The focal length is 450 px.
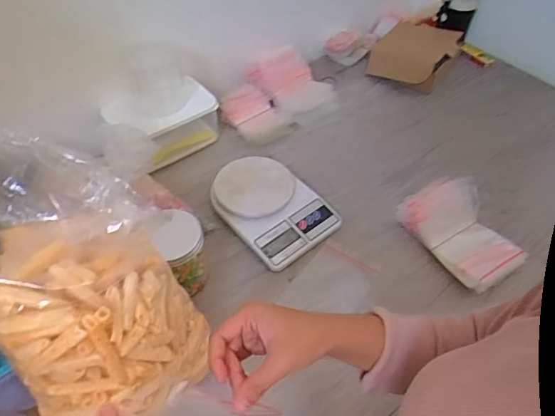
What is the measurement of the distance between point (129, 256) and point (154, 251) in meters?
0.032

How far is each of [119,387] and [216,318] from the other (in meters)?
0.229

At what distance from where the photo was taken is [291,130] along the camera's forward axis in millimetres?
916

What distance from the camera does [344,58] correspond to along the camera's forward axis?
1.091m

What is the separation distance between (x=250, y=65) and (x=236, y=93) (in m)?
0.087

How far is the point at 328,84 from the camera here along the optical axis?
3.192 feet

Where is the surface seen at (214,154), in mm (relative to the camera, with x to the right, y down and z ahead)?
(-122, -103, 869)

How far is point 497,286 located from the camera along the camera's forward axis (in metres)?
0.666

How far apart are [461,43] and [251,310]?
0.953m

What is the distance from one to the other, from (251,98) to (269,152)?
0.467 feet

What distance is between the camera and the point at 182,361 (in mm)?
512

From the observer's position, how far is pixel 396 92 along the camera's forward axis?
1.004 m

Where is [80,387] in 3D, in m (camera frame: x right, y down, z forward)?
(-0.195, 0.177, 0.443)

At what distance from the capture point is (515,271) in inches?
26.58

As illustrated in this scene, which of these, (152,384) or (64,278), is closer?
(64,278)

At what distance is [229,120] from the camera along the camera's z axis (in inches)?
36.19

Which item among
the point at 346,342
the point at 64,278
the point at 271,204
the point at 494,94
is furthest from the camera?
the point at 494,94

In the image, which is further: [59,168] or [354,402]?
[354,402]

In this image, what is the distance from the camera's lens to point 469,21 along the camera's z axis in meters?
1.065

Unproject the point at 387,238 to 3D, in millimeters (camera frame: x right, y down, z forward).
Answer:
(187, 51, 757)

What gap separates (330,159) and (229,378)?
1.950 ft

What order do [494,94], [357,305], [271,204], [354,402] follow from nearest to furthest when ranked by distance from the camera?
[354,402] → [357,305] → [271,204] → [494,94]

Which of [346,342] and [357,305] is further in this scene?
[357,305]
